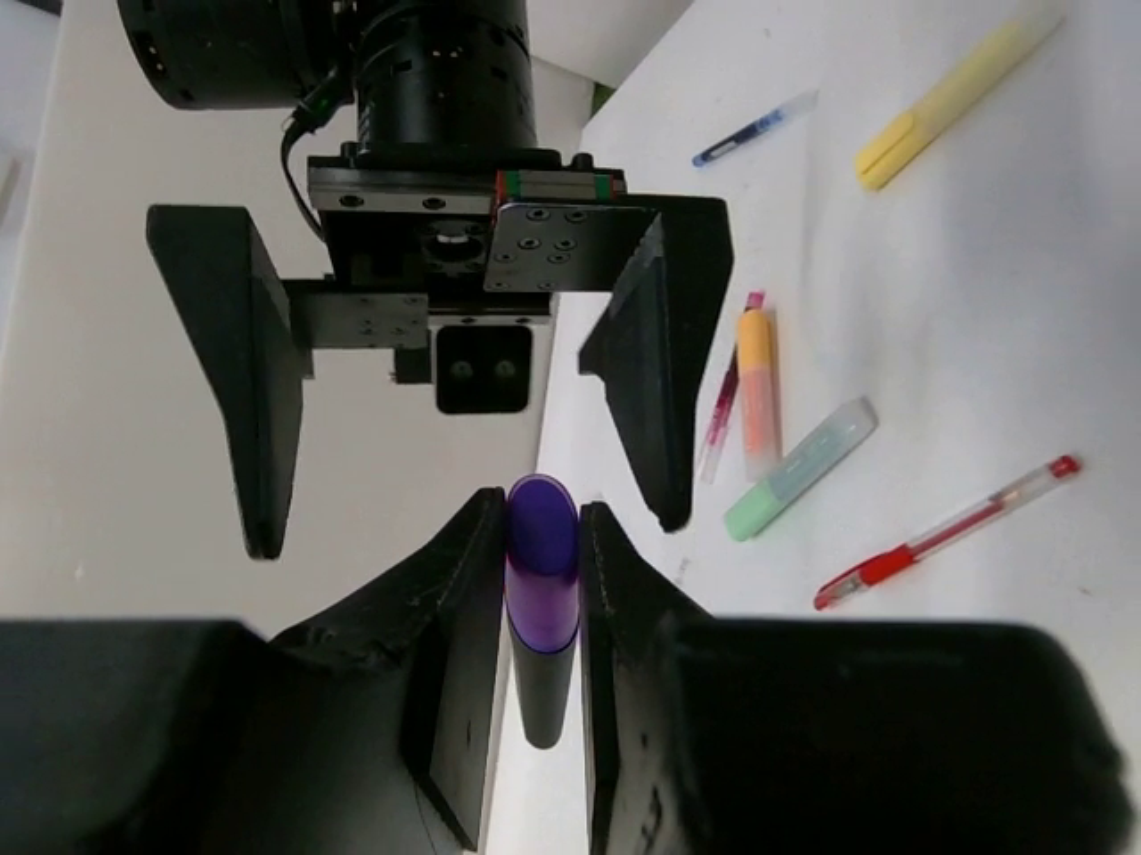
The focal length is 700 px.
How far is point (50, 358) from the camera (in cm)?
61.4
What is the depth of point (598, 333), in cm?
23.3
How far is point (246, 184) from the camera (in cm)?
70.7
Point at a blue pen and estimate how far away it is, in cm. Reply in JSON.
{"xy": [803, 102], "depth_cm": 49.2}
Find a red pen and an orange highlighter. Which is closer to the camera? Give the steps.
Red pen: pixel (1047, 476), depth ≈ 28.7 cm
Orange highlighter: pixel (755, 328), depth ≈ 46.8 cm
Depths: 28.7 < 46.8
Closer to the camera: red pen
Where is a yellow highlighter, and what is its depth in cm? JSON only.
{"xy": [1011, 43], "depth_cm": 34.5}
